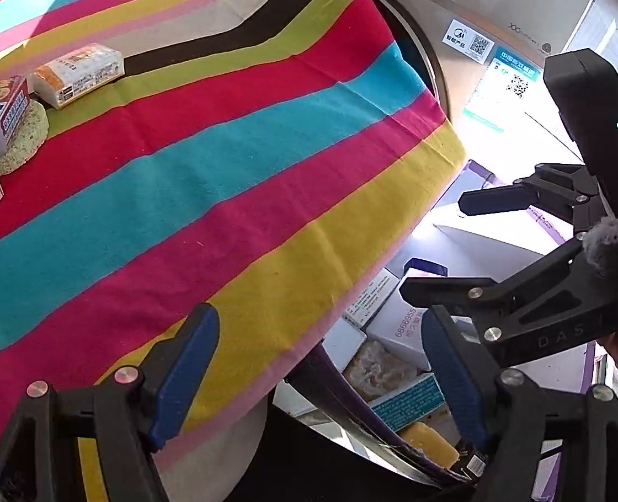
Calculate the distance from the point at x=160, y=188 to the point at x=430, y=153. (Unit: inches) 9.1
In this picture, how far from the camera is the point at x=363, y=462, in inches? 8.1
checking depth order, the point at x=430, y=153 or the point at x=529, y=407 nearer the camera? point at x=529, y=407
